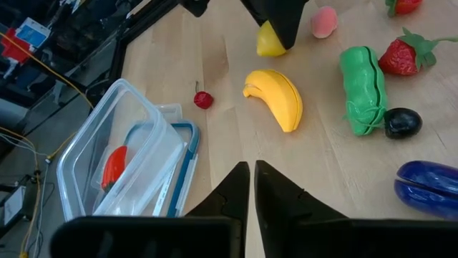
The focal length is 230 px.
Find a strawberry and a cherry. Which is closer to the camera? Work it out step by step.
Strawberry: pixel (404, 57), depth ≈ 19.0 cm
Cherry: pixel (204, 99), depth ≈ 32.3 cm
Compare the depths: 19.0 < 32.3
Answer: strawberry
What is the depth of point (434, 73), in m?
0.19
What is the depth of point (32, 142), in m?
3.47
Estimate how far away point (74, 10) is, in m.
1.60
